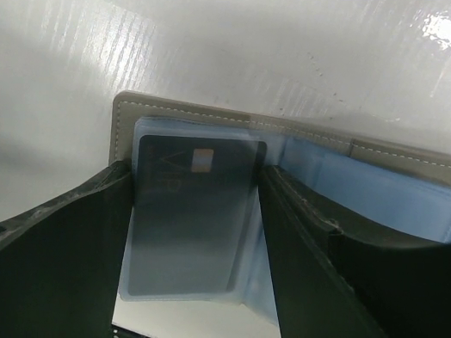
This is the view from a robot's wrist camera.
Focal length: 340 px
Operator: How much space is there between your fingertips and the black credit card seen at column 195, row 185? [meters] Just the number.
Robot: 0.006
